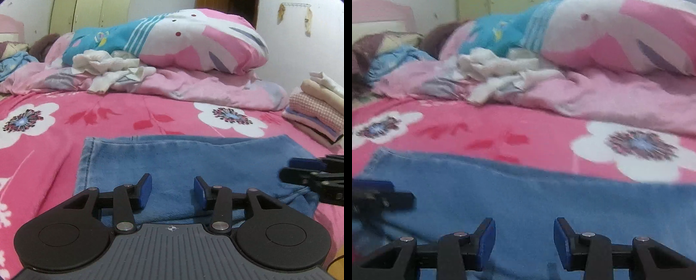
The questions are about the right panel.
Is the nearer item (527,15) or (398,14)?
(527,15)

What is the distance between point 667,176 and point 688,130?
0.673ft

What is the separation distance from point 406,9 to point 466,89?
3.883 ft

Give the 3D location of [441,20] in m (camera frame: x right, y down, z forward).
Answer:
(-0.720, -1.073, 1.929)

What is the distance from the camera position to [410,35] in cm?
130.8

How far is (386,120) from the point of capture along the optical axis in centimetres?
61.1

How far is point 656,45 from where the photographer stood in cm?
53.8

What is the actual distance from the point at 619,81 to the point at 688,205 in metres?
0.49

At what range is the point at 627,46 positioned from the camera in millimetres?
591

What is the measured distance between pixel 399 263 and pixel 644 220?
214 millimetres

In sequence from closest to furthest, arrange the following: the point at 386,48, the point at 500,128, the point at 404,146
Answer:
the point at 404,146
the point at 500,128
the point at 386,48

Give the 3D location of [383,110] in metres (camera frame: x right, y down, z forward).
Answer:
(-0.457, -0.106, 0.711)

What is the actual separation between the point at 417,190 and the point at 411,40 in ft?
4.34

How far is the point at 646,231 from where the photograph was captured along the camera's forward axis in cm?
19.4

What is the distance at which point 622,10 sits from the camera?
0.54 meters

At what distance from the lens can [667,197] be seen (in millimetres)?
226

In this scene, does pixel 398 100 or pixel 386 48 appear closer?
pixel 398 100

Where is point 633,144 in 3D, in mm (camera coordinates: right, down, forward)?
(196, 5, 414)

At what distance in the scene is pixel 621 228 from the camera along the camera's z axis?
0.20 metres

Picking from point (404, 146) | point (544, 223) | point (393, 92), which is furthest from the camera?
point (393, 92)

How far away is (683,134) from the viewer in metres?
0.44

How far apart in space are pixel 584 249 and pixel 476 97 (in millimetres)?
635

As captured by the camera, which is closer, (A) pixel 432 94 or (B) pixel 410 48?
(A) pixel 432 94
